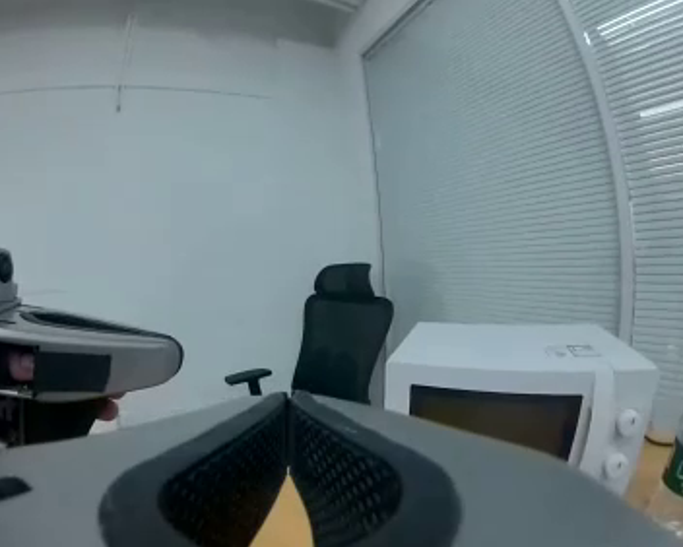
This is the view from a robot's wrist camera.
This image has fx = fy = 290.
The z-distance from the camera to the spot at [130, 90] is 1123 millimetres.
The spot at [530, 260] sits 930 millimetres from the camera.
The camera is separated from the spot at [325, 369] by 1393 millimetres.
